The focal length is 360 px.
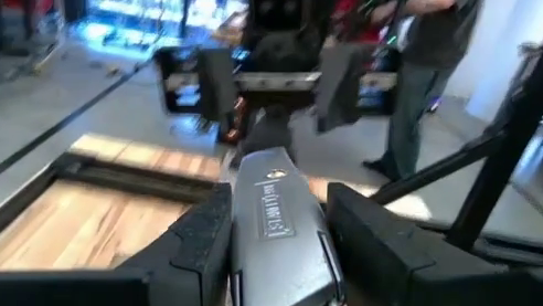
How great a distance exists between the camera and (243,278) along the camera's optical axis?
80mm

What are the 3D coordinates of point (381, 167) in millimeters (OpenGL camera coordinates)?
(812, -105, -2716)

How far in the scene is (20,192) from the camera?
544mm

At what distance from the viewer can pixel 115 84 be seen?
11.658 feet

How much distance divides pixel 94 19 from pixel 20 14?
856 mm

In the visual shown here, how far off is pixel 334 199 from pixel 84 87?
3.73 meters

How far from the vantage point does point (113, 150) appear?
738mm

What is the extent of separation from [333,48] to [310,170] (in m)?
2.44

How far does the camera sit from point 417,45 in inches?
80.22

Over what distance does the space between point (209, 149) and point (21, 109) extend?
1527mm

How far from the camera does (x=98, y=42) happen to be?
451.9cm

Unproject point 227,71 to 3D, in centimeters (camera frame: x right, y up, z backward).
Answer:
(-3.0, 5.7, -24.5)

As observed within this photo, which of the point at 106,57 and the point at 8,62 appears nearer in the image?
the point at 8,62

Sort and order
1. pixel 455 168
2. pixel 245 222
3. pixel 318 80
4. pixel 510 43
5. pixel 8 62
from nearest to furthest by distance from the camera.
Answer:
1. pixel 245 222
2. pixel 318 80
3. pixel 455 168
4. pixel 8 62
5. pixel 510 43

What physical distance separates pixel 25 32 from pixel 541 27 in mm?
5596

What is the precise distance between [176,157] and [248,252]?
0.71m

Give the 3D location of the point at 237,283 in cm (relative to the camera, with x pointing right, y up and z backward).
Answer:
(-0.8, -2.9, -8.0)

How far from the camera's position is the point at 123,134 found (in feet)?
8.74

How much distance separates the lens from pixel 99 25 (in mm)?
4467

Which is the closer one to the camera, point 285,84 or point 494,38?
point 285,84

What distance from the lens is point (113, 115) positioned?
9.566 ft

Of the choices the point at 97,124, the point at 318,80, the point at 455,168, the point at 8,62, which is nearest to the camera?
the point at 318,80

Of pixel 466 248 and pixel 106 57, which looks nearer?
pixel 466 248
